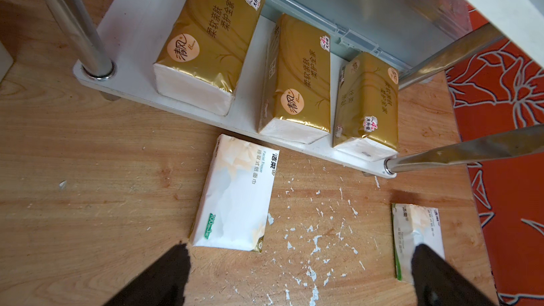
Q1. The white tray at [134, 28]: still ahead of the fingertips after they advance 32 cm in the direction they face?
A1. no

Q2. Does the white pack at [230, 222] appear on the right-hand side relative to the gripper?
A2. no

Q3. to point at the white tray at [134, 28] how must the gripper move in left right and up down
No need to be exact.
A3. left: 21 cm, up: 6 cm

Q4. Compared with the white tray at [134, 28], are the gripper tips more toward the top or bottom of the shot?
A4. bottom

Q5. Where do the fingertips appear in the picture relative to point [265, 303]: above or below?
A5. above

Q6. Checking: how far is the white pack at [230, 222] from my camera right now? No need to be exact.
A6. 28 cm

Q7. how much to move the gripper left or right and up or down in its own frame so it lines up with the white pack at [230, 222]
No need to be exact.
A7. left: 8 cm, down: 14 cm

